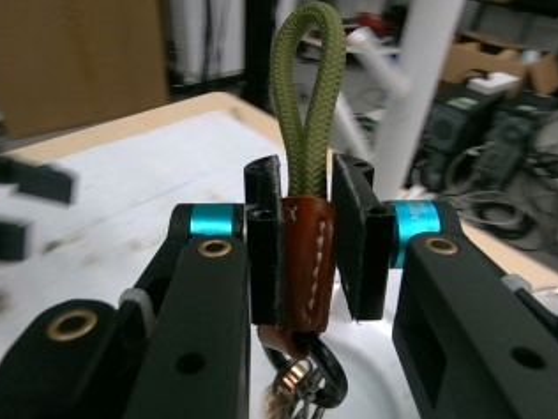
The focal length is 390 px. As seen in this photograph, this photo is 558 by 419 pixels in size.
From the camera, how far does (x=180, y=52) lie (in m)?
2.016

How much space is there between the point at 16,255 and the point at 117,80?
5.992 ft

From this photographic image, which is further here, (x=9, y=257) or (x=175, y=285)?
(x=9, y=257)

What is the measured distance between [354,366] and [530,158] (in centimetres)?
185.6

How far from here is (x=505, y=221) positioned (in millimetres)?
1488

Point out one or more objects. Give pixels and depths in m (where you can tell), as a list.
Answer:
- brown leather sleeve [308, 259]: 0.094 m
- metal ring [299, 377]

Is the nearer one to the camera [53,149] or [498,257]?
[498,257]

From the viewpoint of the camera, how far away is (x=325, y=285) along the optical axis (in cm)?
9.6

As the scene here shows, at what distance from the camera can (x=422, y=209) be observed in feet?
0.295

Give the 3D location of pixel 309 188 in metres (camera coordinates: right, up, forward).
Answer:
(0.008, 0.006, 0.101)

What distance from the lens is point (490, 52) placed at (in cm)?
231.2

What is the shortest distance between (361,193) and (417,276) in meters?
0.025

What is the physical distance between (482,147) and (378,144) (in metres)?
1.521

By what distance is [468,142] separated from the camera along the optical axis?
1525mm

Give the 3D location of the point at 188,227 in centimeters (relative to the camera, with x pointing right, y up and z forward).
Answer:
(-2.1, -0.4, 8.8)

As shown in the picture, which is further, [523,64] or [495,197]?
[523,64]

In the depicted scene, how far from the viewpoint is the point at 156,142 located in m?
0.490

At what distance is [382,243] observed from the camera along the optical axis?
0.083 m
